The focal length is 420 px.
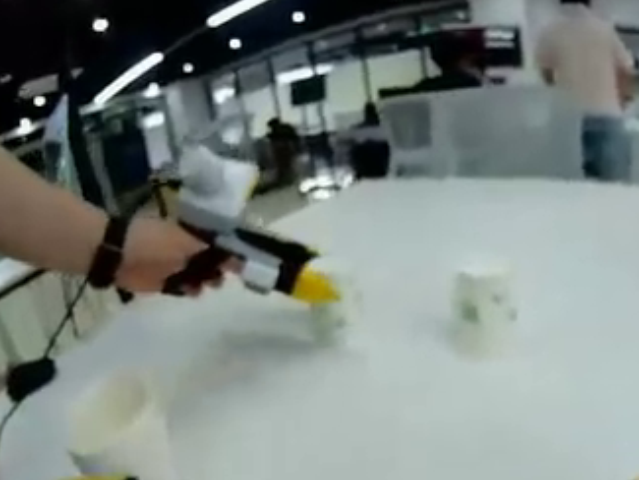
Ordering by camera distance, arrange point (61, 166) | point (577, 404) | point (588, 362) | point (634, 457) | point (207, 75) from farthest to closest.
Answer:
point (207, 75) > point (61, 166) > point (588, 362) > point (577, 404) > point (634, 457)

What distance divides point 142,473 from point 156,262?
21.2 centimetres

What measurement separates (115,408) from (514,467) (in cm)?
27.4

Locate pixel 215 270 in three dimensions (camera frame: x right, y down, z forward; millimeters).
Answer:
(-105, 28, 410)

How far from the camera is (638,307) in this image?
14.21 inches

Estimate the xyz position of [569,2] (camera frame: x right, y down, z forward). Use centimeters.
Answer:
(134.6, -145.1, 181.7)

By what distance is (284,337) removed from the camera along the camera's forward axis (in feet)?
1.566

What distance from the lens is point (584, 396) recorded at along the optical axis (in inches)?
10.60

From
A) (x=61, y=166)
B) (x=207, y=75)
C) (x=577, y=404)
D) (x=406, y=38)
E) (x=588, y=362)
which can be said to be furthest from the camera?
(x=207, y=75)

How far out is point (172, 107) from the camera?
555.5 centimetres

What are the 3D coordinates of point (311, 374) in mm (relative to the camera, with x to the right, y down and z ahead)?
(-9, 131, 395)

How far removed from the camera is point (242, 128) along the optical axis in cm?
559.7

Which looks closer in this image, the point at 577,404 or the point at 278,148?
the point at 577,404

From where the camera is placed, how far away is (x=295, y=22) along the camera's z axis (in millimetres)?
5407

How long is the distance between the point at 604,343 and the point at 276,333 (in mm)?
368

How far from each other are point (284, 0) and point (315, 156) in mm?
2181

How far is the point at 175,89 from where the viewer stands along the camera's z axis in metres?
5.524

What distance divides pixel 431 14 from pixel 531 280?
5400 millimetres

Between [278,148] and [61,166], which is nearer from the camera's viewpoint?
[61,166]

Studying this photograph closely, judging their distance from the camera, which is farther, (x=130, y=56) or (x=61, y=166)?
(x=130, y=56)

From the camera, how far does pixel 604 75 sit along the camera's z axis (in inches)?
70.88

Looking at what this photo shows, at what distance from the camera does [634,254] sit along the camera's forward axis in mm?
483

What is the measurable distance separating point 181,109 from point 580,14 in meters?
5.119
